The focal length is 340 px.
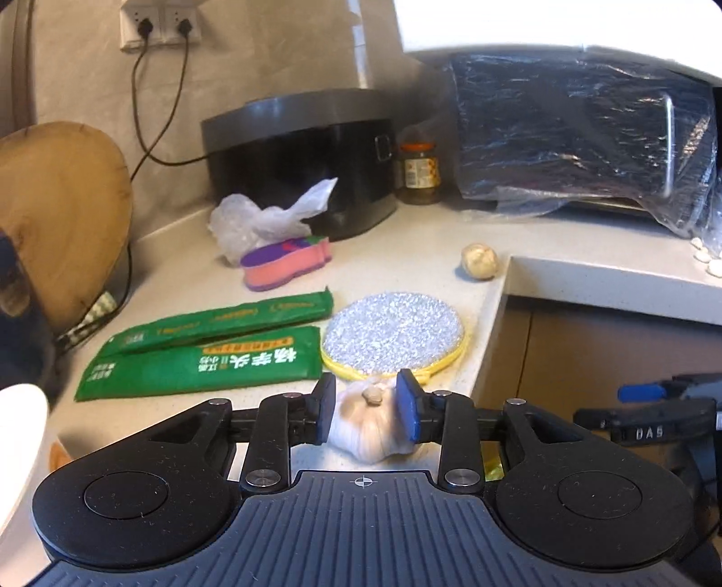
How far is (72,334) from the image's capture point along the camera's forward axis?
12.71 inches

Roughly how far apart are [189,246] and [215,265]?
0.611ft

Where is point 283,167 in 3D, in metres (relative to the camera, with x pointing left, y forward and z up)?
(0.111, 0.438, 0.186)

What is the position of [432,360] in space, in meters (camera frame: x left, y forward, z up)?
(-0.046, 0.219, -0.040)

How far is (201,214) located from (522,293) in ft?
2.022

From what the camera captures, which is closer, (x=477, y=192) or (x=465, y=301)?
(x=465, y=301)

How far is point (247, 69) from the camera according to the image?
66.6cm

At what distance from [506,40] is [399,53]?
0.435 metres

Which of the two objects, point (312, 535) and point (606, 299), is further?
point (606, 299)

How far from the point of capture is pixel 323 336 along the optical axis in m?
0.258

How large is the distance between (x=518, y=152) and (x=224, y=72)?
66.3cm

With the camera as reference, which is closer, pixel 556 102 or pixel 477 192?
pixel 556 102

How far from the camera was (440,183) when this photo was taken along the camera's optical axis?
1.974 ft

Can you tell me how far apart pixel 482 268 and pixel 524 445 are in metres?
0.263

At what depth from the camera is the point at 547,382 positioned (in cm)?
43.8

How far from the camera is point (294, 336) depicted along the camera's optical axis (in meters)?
0.264

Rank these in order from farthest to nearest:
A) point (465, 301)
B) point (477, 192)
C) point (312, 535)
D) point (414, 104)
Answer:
point (414, 104), point (477, 192), point (465, 301), point (312, 535)

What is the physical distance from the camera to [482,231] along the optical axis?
1.480ft

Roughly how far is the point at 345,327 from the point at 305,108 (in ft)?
1.029

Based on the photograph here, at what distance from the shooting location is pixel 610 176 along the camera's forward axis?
1.214 feet

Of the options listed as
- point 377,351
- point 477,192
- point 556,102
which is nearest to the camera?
point 377,351

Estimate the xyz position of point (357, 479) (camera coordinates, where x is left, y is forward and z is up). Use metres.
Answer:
(0.001, 0.064, -0.038)

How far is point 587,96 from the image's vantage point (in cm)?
32.7
